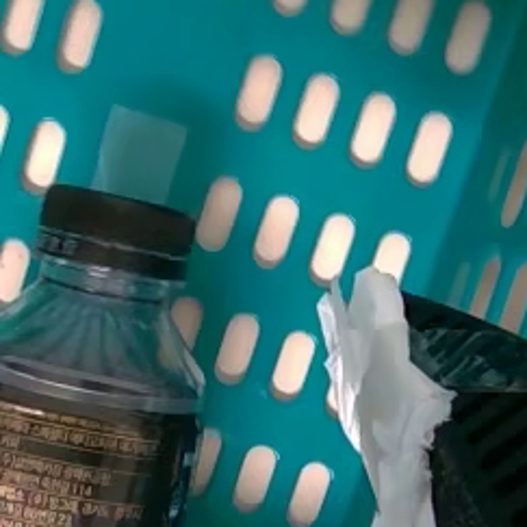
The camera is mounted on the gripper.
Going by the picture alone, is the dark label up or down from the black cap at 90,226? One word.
down
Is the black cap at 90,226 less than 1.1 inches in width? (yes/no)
yes
